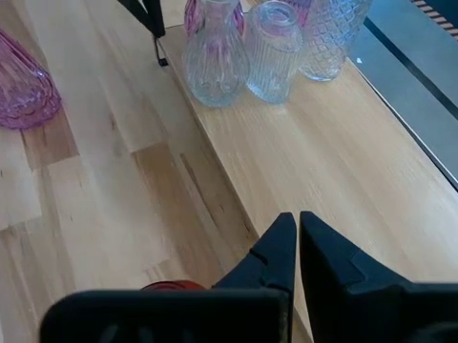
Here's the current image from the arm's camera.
Operator: vertical offset, wrist-cam image, gripper line to the pink vase at (8, 84)
I need it in m. Use signs: + is down.
Robot: -0.032
Operator: Measured only along the gripper's pointing direction, how far away from the fingertips is the pink vase at (8, 84)? I need it in m.
Robot: 0.195
Operator: how far sideways is the pink vase at (8, 84) from the tool tip
I need it in m. Count right as positive.
Robot: -0.249
